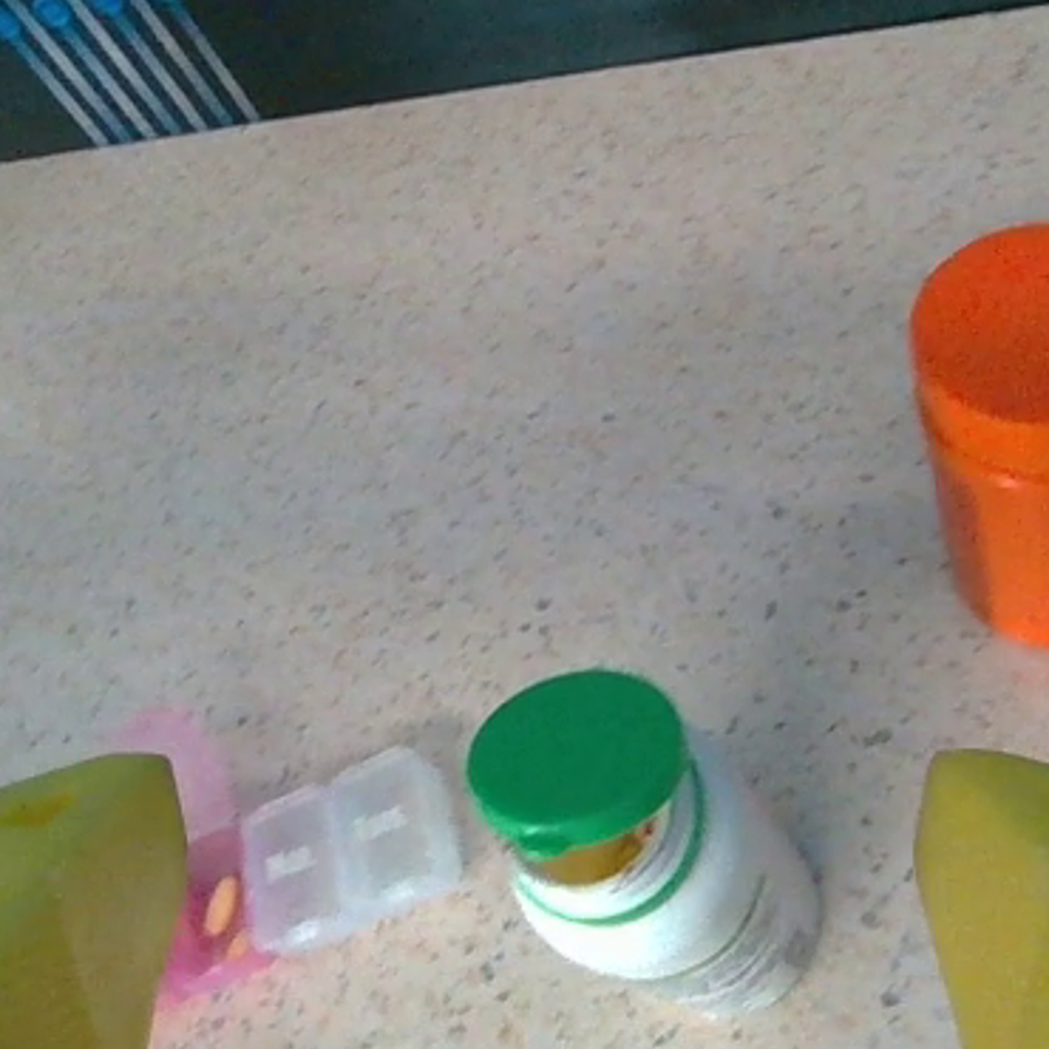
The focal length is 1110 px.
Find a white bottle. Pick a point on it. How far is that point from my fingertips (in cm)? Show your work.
Where the fingertips would meet: pixel (547, 809), depth ≈ 9.3 cm
White bottle: pixel (656, 874), depth ≈ 19.5 cm
Forward = object depth - fingertip depth = 19.5 - 9.3 = 10.2 cm
Right of the fingertips ≈ 2.1 cm
Down from the fingertips ≈ 5.0 cm
Distance = sqrt(forward^2 + right^2 + down^2) = sqrt(10.2^2 + 2.1^2 + 5.0^2) = 11.6 cm
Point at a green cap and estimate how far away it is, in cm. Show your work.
Pixel: (574, 761)
Opposite edges: (480, 809), (675, 711)
Size in pixels = sqrt((675 - 480)^2 + (809 - 711)^2) = 218 px
Physical size ≈ 3.8 cm
Distance from the camera = focal length * physical size / size in pixels = 1110 * 3.8 / 218 = 19.3 cm
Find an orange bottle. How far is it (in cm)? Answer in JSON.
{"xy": [1047, 330], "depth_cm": 21.4}
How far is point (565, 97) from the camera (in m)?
0.493
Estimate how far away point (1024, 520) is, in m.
0.231
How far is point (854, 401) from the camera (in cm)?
34.9
